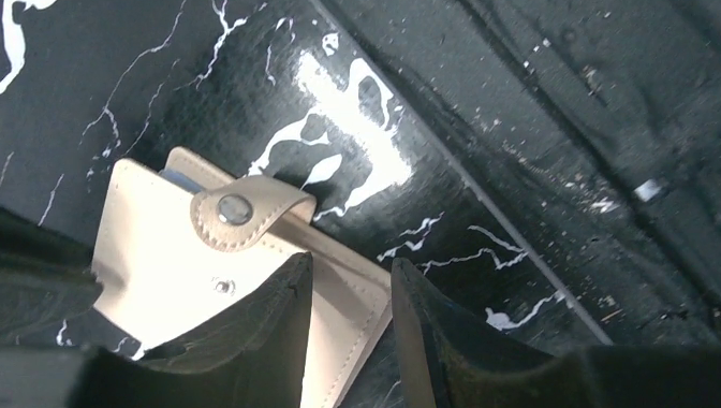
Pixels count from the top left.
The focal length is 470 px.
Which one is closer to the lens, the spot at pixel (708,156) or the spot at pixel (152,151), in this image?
spot at pixel (708,156)
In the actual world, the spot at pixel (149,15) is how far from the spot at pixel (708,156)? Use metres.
0.194
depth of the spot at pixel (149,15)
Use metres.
0.175
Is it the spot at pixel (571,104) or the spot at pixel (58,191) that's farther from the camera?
spot at pixel (58,191)
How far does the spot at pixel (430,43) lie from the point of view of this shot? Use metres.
0.155
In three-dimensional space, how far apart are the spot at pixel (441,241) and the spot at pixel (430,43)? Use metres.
0.066
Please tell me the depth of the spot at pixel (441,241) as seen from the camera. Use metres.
0.156
